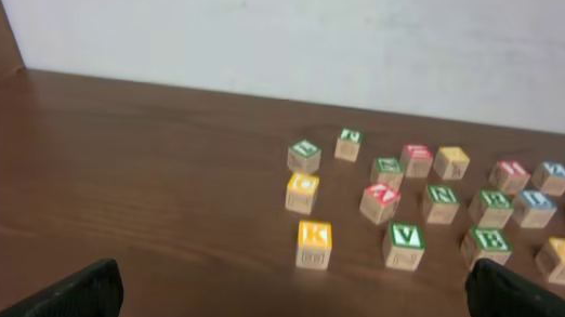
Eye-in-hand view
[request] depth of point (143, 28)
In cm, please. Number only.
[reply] 57.6
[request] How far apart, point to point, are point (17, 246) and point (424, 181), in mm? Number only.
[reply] 444
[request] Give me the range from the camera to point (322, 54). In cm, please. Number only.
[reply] 56.2
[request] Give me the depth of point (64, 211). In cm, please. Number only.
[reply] 36.5
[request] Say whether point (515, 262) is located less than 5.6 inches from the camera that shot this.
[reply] no
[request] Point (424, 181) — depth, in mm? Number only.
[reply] 444
